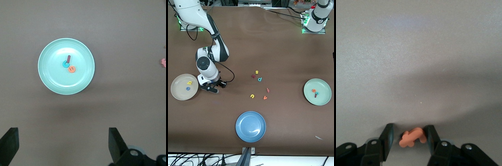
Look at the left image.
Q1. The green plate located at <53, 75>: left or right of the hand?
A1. Left

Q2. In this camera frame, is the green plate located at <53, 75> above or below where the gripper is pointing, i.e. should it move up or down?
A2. Up

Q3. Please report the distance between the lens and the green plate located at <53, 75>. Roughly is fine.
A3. 22 in

